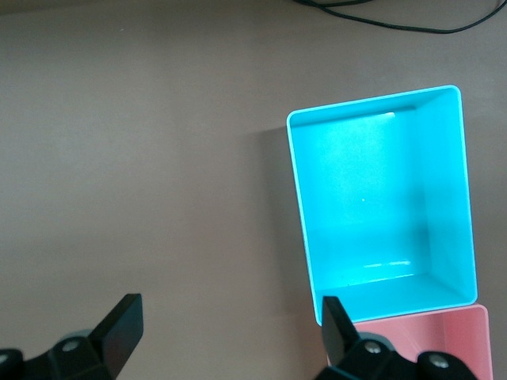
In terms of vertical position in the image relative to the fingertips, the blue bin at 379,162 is further up.
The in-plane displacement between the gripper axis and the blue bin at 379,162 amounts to 227 millimetres right and 66 millimetres up.
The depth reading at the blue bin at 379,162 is 526 millimetres.
